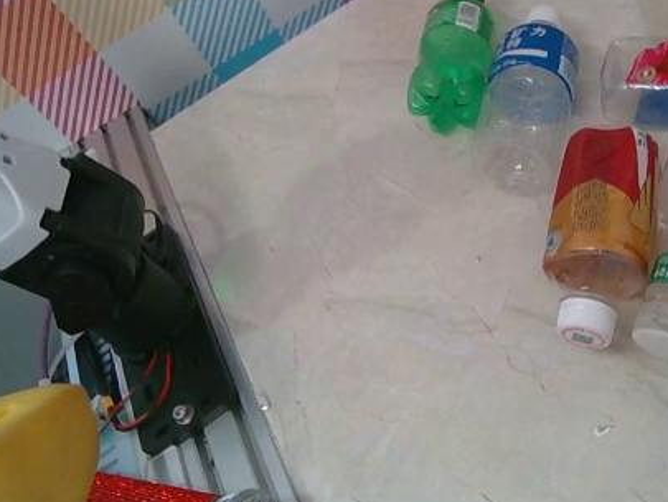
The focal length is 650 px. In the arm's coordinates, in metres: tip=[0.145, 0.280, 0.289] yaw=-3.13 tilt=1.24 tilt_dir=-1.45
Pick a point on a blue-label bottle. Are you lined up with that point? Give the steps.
Blue-label bottle: pixel (526, 80)
Where the gripper would land, going straight down: below the picture
Gap right in the picture ~ 0.020 m
Gap up in the picture ~ 0.328 m
Picture right, in the arm's axes = (cos(yaw), sin(yaw)) = (cos(-3.13), sin(-3.13)) = (-1.000, -0.012)
Picture up, in the arm's axes = (-sin(yaw), cos(yaw)) = (0.012, -1.000)
Move = gap right * picture right + gap up * picture up = 0.020 * (-1.000, -0.012) + 0.328 * (0.012, -1.000) = (-0.016, -0.328) m
Goal = tip + move = (0.145, 0.280) + (-0.016, -0.328) = (0.129, -0.048) m
Distance to move = sqrt((-0.016)**2 + (-0.328)**2) = 0.328 m
Lined up (within 0.02 m)? 0.328 >= 0.02, so no
